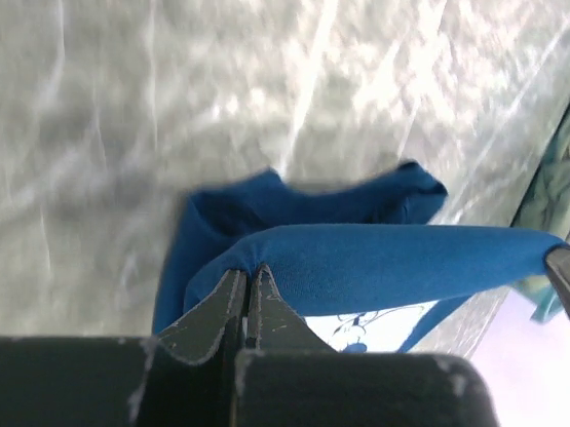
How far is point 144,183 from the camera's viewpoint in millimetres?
178

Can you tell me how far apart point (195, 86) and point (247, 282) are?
0.097 meters

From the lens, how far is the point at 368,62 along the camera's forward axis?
0.240 metres

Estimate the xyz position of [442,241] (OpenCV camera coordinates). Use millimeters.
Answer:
(86, 16, 223)

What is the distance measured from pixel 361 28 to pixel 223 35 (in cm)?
8.9

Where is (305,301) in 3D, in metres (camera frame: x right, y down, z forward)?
(0.009, 0.038, 0.173)

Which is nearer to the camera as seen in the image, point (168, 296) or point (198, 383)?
point (198, 383)

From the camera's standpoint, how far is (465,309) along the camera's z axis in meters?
0.584

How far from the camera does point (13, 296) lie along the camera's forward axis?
0.160 m

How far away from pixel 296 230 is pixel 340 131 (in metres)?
0.105

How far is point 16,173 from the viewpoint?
0.469 feet

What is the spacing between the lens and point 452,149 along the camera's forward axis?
0.352 m

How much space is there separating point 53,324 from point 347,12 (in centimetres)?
21.2

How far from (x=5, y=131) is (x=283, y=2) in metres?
0.129

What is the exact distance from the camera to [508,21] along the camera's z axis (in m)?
0.324

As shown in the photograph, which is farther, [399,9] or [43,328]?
[399,9]

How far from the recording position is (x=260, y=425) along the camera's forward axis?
0.029m

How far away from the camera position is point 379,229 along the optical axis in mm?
201

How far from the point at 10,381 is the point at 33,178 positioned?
141 mm

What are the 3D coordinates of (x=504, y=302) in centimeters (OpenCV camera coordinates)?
(39.5, 16.0, 73.1)

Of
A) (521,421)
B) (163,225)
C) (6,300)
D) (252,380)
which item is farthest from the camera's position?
(521,421)

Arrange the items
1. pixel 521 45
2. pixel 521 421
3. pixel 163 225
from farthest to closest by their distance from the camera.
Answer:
1. pixel 521 421
2. pixel 521 45
3. pixel 163 225

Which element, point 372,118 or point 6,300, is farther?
point 372,118
